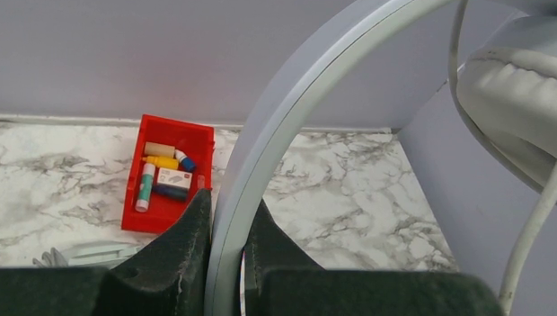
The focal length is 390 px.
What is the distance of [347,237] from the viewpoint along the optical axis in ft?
2.374

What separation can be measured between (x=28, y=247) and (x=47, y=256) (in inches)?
3.51

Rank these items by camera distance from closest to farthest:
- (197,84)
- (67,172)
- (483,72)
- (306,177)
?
(483,72) < (67,172) < (197,84) < (306,177)

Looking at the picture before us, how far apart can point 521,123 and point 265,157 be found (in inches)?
2.87

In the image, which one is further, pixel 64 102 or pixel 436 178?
pixel 436 178

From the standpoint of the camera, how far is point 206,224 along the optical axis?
10.6 centimetres

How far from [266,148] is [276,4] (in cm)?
52.6

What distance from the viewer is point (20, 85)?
0.574 metres

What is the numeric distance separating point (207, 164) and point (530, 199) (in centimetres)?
54.8

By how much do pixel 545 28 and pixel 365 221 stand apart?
0.679 meters

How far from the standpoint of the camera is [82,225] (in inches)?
22.20

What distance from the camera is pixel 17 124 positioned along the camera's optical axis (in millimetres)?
611

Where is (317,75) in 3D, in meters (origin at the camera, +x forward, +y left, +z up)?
(0.084, -0.008, 0.018)

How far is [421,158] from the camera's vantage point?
2.969 feet

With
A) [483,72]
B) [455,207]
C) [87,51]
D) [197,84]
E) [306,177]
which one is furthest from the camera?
[455,207]

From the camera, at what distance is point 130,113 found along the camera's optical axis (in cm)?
69.0

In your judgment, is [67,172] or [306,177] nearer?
[67,172]

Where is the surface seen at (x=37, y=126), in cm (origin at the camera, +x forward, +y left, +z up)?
(62.3, 40.7, 5.3)

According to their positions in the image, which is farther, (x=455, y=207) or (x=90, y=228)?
(x=455, y=207)

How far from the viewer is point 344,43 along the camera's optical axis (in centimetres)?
8.4

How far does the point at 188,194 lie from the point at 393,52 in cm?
44.6

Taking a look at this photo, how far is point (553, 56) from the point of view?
0.101 meters

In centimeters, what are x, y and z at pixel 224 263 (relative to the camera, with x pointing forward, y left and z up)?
(8.0, 1.1, -2.2)
